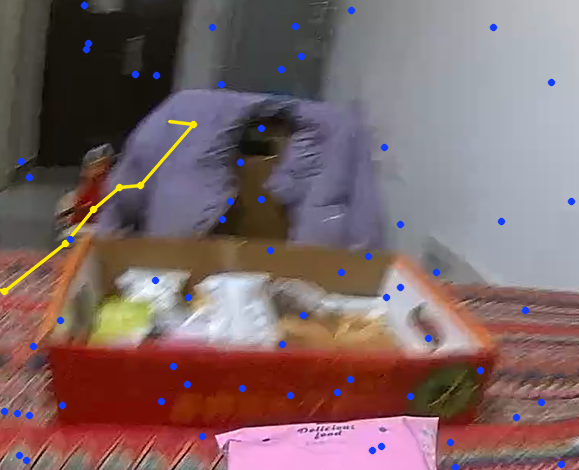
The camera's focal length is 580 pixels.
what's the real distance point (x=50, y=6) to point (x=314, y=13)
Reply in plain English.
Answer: The vector from point (x=50, y=6) to point (x=314, y=13) has a length of 2.47 m.
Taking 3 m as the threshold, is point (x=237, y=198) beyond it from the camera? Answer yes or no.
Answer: No.
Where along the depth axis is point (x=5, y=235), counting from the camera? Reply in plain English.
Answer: Along the camera's viewing axis, point (x=5, y=235) is 2.94 m out.
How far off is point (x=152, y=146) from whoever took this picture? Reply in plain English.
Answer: The photo places point (x=152, y=146) at a depth of 1.29 m.
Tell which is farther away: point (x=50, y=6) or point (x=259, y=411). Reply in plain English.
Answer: Measured from the camera, the farther of point (x=50, y=6) and point (x=259, y=411) is point (x=50, y=6).
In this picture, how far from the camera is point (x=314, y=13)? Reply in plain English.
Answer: Point (x=314, y=13) sits 2.95 m from the camera.
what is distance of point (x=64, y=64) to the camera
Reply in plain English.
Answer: Seen from the camera, point (x=64, y=64) lies at a depth of 4.33 m.
